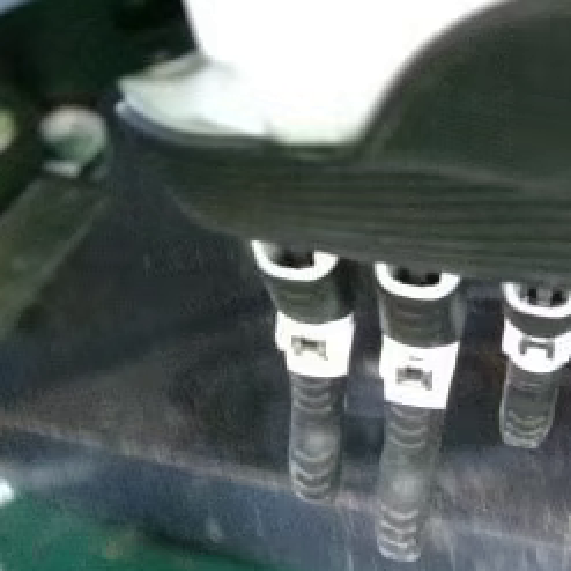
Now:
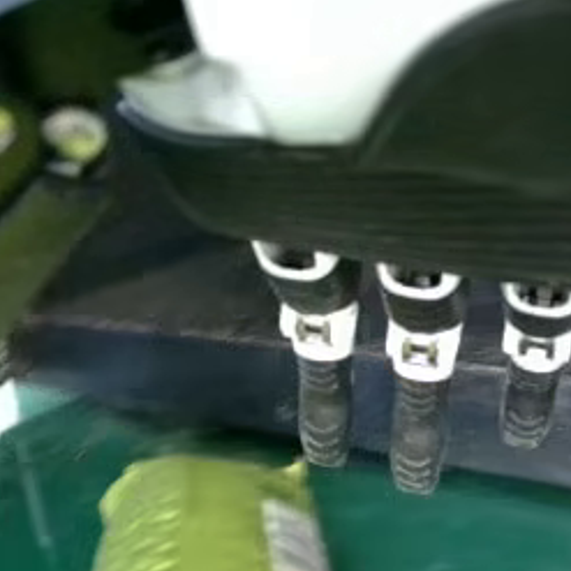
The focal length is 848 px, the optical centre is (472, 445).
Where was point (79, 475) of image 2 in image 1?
out of view
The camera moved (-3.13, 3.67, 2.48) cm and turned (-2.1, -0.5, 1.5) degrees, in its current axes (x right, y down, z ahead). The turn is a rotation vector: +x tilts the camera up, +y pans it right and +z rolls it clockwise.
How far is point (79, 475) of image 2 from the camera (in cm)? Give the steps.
Same point in image 1: out of view, so can't triangulate
Depth ≈ 29.9 cm
